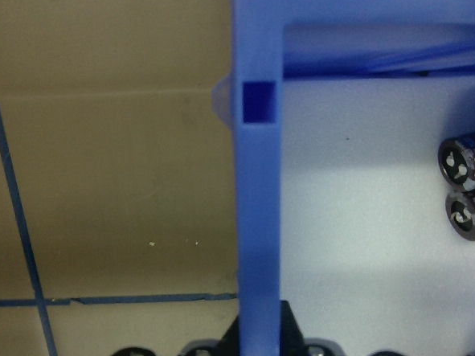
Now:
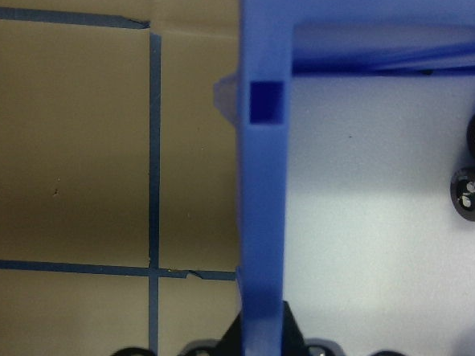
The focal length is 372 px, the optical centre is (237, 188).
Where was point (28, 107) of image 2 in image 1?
out of view
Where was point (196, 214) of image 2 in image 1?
[66, 250]
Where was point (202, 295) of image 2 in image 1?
[87, 318]
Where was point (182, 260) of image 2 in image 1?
[62, 291]
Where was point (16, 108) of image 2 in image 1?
out of view
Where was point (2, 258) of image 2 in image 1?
out of view
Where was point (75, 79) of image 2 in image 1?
out of view
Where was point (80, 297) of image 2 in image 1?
out of view
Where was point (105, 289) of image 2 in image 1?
[3, 321]
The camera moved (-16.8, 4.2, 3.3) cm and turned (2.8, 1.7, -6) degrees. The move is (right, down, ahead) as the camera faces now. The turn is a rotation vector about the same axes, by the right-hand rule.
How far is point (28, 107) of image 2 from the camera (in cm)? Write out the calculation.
In image 1: out of view, so can't triangulate
Estimated depth ≈ 34.3 cm
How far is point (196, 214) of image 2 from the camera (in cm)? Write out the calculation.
In image 1: (66, 250)
Lens distortion: small
Without the rotation = (66, 250) rotated by (-2.8, -1.7, 6) degrees = (44, 251)
Shift in x = 44 − 196 = -152 px
Pixels from centre = 44 − 237 = -193 px
Depth = (focal length × move right − pixels from centre × move ahead) ÷ shift = (372 × (-16.8) − (-193) × 3.3) ÷ (-152) = (-6249.6 − (-636.9)) ÷ (-152) = -5612.7 ÷ (-152) = 36.9 cm
